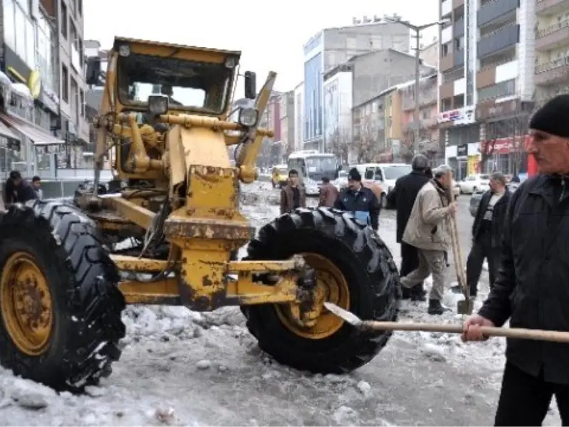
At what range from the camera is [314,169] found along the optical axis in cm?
3518

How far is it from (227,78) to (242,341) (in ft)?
7.73

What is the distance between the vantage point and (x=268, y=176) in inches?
3022

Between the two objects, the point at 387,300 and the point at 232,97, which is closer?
the point at 387,300

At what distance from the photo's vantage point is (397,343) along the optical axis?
6.32 meters

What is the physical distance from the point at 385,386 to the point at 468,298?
2.39 meters

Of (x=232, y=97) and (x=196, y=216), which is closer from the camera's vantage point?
(x=196, y=216)

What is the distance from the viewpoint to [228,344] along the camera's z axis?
6070mm

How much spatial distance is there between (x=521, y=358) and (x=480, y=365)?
112 inches

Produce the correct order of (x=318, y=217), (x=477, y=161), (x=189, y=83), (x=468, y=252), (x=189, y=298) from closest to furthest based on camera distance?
(x=189, y=298) < (x=318, y=217) < (x=189, y=83) < (x=468, y=252) < (x=477, y=161)

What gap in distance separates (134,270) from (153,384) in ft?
2.67

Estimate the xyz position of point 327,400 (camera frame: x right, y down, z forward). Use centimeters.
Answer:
(29, 125, 478)

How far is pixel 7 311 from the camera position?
498 centimetres

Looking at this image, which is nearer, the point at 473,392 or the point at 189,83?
the point at 473,392

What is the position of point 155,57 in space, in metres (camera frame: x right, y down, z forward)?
(-1.10, -1.33, 6.12)

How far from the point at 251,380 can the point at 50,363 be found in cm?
142

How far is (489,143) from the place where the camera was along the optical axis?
51946mm

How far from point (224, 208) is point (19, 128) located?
10264 millimetres

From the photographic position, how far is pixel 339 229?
5235 mm

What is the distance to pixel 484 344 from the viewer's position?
244 inches

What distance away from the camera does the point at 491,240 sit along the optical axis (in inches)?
311

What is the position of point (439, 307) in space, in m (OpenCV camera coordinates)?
(1.63, 1.00, 7.55)

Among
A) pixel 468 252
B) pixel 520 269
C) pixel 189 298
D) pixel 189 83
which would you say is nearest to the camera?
pixel 520 269
